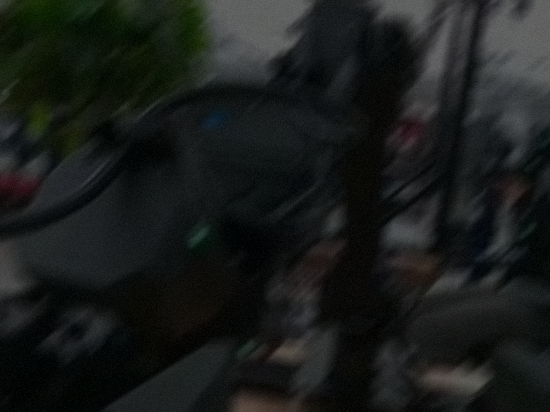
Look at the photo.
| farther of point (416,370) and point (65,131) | point (416,370) |
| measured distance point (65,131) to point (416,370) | 18.6 in |
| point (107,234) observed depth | 9.4 in |
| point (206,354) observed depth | 3.9 in |
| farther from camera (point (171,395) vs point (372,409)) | point (372,409) |
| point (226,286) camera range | 10.1 in |
